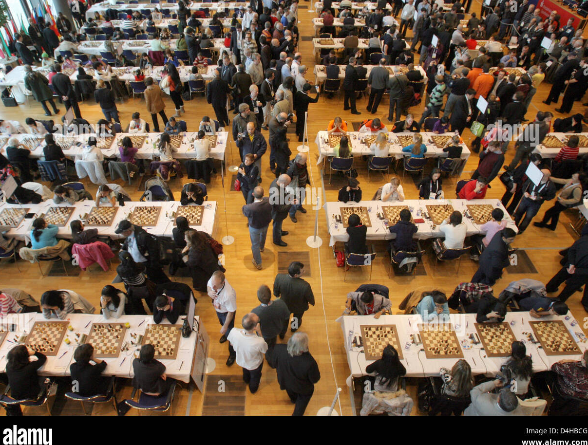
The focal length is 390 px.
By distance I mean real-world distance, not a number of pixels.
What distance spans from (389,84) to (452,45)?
4.73m

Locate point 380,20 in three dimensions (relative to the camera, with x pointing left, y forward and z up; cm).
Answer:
(-322, 1441, 750)

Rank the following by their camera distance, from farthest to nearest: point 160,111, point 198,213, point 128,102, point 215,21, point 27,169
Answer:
point 215,21, point 128,102, point 160,111, point 27,169, point 198,213

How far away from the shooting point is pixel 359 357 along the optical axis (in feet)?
16.6

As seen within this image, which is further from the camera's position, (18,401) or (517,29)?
(517,29)

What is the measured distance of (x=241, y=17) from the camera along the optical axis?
14886 mm

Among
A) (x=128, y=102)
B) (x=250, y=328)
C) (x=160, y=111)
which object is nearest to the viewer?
(x=250, y=328)

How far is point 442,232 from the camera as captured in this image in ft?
22.1

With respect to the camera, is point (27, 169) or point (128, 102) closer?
point (27, 169)

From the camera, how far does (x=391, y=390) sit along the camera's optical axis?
453 centimetres

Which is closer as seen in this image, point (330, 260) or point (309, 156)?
point (330, 260)

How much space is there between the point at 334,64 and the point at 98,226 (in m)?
8.42

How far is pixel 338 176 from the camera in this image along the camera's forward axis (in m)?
9.22

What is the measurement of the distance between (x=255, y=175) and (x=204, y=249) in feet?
6.57

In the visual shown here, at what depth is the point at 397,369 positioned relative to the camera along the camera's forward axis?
14.4 feet

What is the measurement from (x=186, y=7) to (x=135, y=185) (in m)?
11.0

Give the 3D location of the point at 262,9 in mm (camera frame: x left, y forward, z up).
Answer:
(1222, 15200, 8329)

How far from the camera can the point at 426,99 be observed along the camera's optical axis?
39.0 ft

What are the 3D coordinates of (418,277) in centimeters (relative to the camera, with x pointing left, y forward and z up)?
(-225, 707, -100)

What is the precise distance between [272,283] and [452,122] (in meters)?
6.12

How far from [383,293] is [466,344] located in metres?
1.25

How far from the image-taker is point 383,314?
562 centimetres

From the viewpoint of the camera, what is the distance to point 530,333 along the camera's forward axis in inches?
209
